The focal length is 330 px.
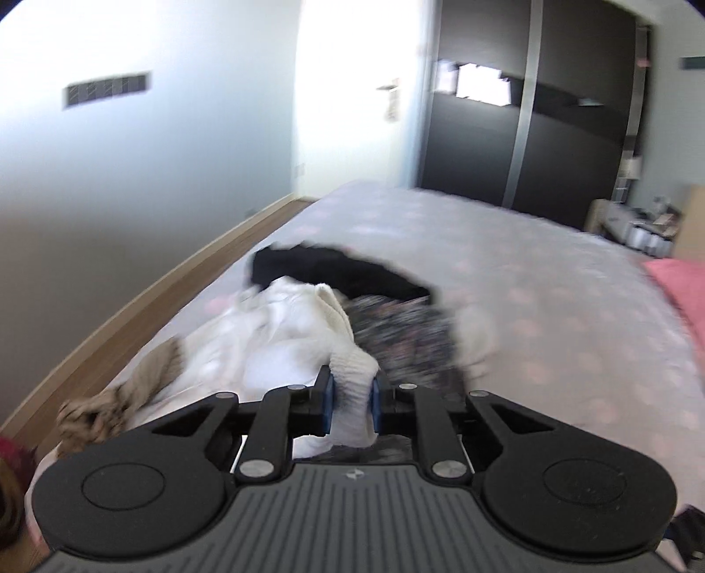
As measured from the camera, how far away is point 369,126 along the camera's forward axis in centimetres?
220.7

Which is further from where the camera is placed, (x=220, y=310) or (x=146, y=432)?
(x=220, y=310)

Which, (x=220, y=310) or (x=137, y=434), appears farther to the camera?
(x=220, y=310)

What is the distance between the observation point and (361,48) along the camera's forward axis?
188.3cm

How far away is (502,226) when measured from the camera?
1225 mm

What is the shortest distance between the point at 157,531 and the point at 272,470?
28 mm

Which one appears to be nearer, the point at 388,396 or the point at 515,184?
the point at 388,396

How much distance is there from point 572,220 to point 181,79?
2702 millimetres

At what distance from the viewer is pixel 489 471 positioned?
57 mm

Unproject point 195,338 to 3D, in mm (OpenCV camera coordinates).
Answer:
(-245, 63, 482)

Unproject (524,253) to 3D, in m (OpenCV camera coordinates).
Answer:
(0.603, -0.155, 1.036)

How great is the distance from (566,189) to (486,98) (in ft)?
2.94

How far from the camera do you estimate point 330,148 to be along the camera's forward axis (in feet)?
7.81

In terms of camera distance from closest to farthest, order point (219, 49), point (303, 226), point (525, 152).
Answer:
point (303, 226)
point (219, 49)
point (525, 152)

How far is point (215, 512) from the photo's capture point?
47 mm

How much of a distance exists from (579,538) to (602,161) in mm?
2765

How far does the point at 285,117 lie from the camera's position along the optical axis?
2121 mm

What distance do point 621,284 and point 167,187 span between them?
1989mm

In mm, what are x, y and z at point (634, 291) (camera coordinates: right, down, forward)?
(1074, -25, 918)

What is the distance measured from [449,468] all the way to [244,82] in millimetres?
2056

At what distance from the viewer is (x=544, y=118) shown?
1.82 meters

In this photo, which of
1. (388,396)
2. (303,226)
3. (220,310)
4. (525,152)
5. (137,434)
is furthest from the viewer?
(525,152)

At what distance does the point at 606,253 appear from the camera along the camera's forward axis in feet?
3.88
